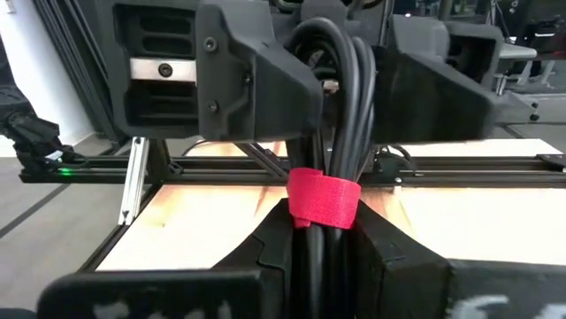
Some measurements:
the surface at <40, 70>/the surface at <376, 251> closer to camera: The surface at <376, 251>
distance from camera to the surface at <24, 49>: 201.8 centimetres
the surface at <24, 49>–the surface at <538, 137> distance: 418.0 centimetres
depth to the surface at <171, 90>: 13.1 centimetres
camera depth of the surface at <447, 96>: 8.4 centimetres
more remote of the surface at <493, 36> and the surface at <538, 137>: The surface at <538, 137>
